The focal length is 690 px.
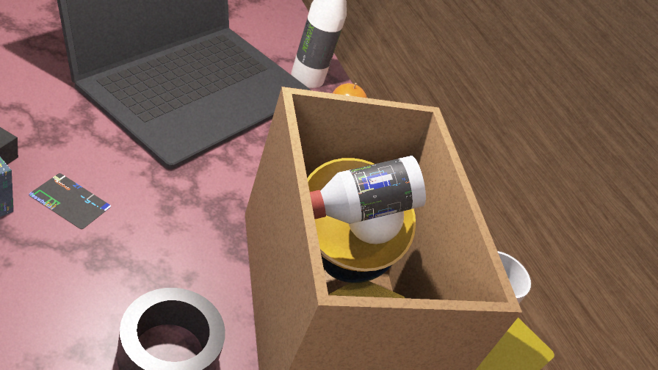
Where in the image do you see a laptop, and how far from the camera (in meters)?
[170, 73], 1.086 meters

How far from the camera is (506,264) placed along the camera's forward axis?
0.857m

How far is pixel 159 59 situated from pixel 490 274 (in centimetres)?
67.2

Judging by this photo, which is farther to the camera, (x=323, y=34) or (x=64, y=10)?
(x=323, y=34)

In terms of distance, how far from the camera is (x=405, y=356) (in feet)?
2.193

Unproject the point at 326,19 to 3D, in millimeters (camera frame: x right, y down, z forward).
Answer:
(-4, -264, 1093)

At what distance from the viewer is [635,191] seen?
2.452m

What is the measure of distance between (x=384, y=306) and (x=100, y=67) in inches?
25.72

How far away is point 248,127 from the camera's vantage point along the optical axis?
3.447 feet

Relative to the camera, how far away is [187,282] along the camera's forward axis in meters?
0.831

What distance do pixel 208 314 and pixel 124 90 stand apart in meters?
0.431

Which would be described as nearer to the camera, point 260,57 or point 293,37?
point 260,57

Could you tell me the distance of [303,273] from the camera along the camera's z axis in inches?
24.92

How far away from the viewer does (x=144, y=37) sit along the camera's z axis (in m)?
1.082

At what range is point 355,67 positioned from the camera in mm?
2516

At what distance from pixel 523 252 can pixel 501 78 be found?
95.3cm

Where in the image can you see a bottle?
[371,191]

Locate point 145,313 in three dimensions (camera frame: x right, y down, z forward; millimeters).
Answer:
(-198, 139, 739)

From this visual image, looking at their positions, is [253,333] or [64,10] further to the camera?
[64,10]

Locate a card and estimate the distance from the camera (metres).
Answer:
(70,200), 0.867 metres
